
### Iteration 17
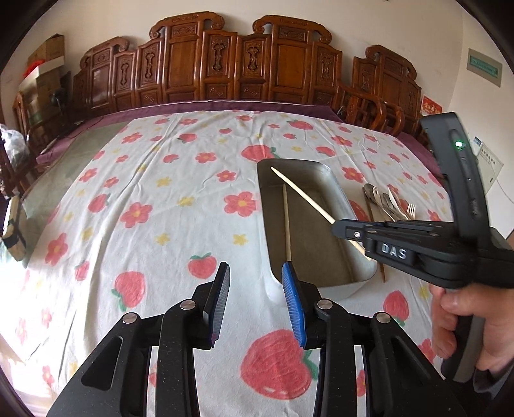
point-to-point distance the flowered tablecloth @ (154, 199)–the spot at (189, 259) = 13.5 cm

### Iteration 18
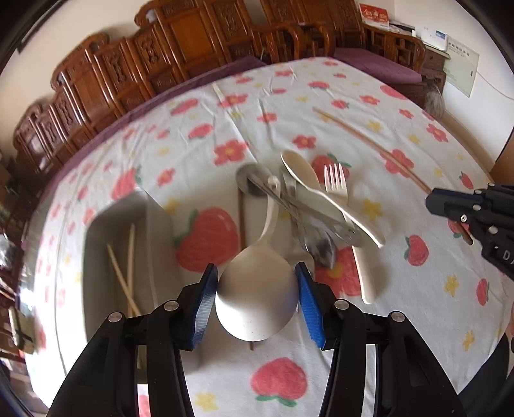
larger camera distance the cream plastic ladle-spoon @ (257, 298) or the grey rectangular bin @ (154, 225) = the grey rectangular bin
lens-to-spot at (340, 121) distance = 27.3 cm

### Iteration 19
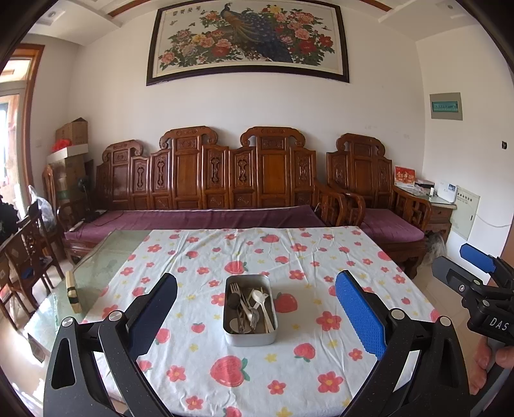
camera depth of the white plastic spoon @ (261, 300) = 49.0 cm
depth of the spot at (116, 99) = 129.4 cm
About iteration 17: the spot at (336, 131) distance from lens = 55.9 cm
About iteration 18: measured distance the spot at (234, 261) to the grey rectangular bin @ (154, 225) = 11.3 cm
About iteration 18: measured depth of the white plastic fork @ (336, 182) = 20.6 cm
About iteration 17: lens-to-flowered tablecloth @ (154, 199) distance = 29.6 cm
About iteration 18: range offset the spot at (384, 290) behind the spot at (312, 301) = 6.5 cm
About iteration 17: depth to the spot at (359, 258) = 21.7 cm
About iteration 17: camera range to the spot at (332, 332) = 6.1 cm
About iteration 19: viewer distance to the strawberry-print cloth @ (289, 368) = 32.5 cm
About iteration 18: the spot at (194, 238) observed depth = 21.7 cm
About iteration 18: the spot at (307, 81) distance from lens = 36.8 cm
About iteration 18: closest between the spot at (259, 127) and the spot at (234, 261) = the spot at (234, 261)
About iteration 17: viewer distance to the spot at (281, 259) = 24.2 cm
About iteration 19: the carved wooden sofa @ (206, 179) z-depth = 152.5 cm
